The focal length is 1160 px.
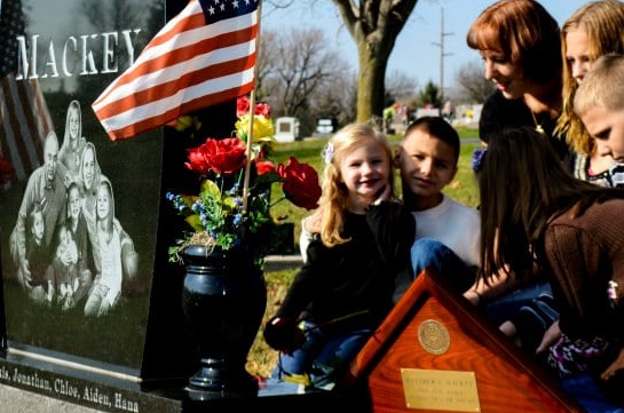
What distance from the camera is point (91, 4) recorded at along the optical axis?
523cm

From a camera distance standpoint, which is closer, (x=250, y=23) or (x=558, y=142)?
(x=250, y=23)

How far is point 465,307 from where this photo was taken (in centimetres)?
429

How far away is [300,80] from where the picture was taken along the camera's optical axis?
75.0 m

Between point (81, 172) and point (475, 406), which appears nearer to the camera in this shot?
point (475, 406)

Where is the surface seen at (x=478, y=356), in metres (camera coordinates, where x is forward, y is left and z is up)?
(4.30, -0.62, -0.56)

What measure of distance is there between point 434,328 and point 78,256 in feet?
5.90

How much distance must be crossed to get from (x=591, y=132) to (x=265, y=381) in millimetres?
1742

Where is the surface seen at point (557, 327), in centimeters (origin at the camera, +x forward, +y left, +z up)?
(496, -105, -52)

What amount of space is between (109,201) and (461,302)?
5.48 ft

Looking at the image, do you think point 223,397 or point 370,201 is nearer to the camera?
point 223,397

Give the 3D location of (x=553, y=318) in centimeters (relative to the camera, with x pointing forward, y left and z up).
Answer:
(514, -108, -50)

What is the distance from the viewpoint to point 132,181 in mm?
4908

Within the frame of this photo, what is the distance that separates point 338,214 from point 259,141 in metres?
0.69

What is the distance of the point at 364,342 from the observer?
16.5 ft

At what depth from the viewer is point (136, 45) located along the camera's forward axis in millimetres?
4931

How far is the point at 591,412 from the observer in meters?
4.42

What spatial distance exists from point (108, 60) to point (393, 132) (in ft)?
138

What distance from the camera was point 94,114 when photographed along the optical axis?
5.20 metres

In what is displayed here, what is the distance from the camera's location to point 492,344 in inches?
167

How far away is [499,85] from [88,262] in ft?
7.55
